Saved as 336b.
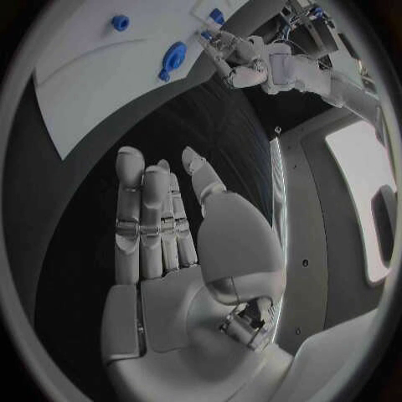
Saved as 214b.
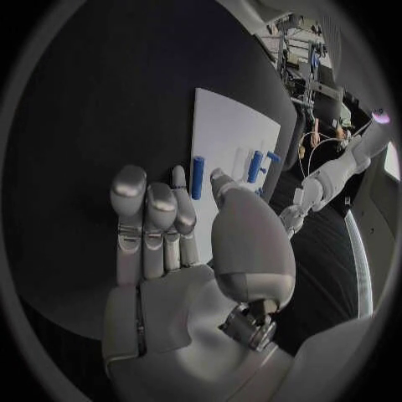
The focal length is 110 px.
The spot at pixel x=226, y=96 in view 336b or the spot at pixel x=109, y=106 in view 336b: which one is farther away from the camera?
The spot at pixel x=226, y=96 in view 336b
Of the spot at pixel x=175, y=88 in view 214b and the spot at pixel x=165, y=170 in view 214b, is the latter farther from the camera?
Yes
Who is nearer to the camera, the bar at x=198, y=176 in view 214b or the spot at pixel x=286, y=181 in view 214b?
The bar at x=198, y=176 in view 214b
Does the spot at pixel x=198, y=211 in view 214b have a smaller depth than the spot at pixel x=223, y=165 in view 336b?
Yes
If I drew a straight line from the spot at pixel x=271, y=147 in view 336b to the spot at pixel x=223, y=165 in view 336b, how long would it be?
Approx. 2.5 m
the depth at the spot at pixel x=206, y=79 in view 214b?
Approx. 0.1 m
